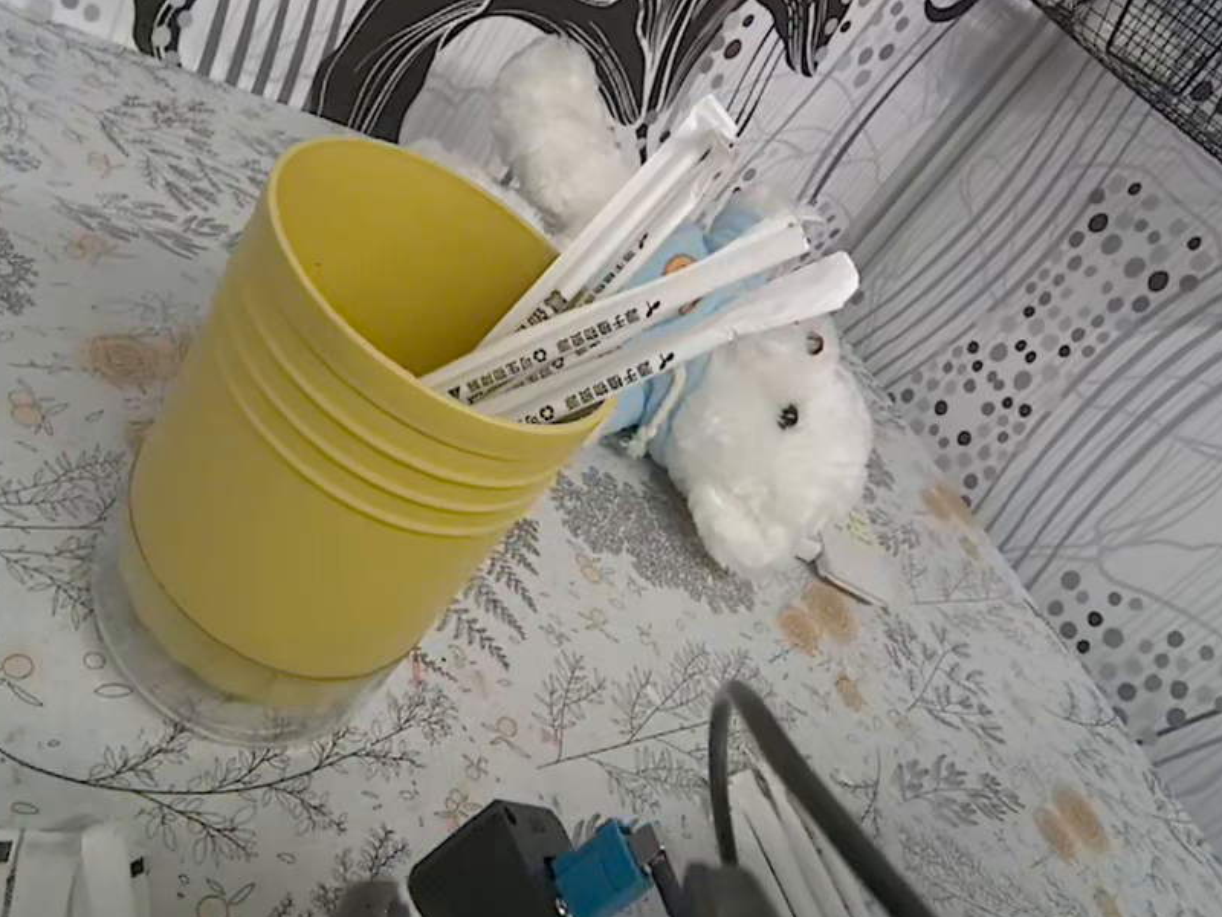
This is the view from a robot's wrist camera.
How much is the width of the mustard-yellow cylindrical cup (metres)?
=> 0.097 m.
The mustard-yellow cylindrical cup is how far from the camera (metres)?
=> 0.268 m.
